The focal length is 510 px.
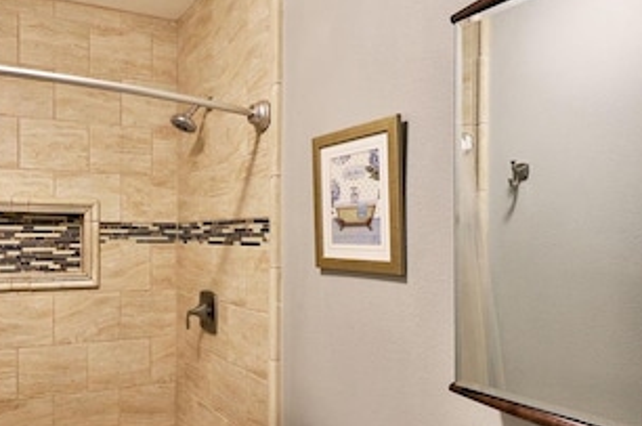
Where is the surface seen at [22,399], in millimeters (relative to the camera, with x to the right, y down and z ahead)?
(-1256, 788, 1868)

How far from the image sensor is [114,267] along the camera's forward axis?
2.13 meters

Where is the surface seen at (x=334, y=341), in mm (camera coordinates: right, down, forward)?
(19, 359, 1442)

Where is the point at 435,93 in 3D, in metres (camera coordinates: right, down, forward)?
(0.22, -0.25, 1.20)

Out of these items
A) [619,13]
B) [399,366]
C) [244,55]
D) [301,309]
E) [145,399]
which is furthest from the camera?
[145,399]

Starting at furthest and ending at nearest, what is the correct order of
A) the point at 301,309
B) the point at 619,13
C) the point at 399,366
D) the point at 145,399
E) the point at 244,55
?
the point at 145,399, the point at 244,55, the point at 301,309, the point at 399,366, the point at 619,13

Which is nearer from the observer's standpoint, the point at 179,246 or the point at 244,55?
the point at 244,55

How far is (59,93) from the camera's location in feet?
6.62

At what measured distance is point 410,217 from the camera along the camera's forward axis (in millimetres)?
1243

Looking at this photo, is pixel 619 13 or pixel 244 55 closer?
pixel 619 13

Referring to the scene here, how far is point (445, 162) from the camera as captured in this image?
1171 mm

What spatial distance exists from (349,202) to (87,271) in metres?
1.34

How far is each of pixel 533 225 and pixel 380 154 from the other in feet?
1.36

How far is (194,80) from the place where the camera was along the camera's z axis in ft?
7.28

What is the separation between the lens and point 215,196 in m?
2.03

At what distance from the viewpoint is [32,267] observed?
1958mm

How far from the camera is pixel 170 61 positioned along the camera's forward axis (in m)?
2.37

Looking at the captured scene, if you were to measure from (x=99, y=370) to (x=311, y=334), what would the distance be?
3.75ft

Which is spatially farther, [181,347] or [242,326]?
[181,347]

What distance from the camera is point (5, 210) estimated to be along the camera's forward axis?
1891 millimetres

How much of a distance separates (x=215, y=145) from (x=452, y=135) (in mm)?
1123

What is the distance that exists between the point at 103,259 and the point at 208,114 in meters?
0.79

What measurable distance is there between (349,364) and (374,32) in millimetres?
852
